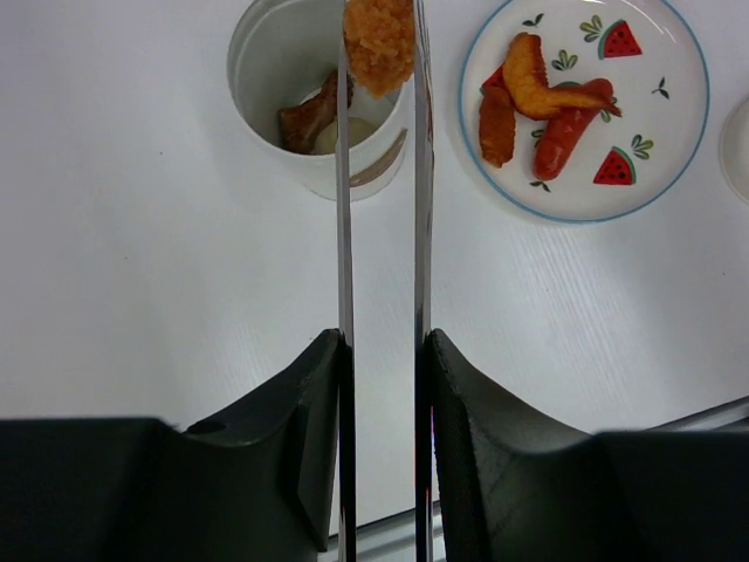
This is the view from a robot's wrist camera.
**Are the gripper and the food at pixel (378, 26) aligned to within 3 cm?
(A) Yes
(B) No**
(B)

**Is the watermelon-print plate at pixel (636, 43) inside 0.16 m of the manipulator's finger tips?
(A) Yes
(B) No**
(B)

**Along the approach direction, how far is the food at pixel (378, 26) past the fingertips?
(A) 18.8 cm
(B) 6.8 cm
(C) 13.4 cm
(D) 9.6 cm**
(B)

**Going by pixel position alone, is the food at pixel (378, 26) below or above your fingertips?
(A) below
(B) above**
(B)

